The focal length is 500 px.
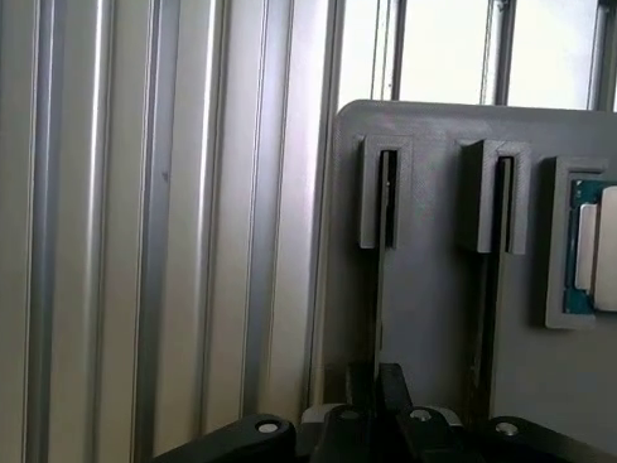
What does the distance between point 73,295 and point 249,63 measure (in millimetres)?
106

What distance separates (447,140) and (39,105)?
147mm

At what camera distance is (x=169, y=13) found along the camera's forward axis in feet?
0.598

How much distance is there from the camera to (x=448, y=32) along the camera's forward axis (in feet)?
0.578

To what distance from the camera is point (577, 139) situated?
0.555ft

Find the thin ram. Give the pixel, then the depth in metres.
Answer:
[380,269], 0.152 metres

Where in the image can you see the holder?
[437, 293]

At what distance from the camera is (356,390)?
13.3 cm

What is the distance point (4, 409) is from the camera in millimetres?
187

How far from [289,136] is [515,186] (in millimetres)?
79

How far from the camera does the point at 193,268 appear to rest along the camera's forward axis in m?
0.184

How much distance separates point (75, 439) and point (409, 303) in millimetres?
134

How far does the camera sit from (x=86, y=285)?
0.606 feet

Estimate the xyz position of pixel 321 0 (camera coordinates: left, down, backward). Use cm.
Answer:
(-0.5, -8.3, -17.8)

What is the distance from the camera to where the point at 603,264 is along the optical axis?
0.517 ft

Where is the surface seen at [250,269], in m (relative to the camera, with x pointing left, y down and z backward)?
(0.021, 0.014, -0.183)
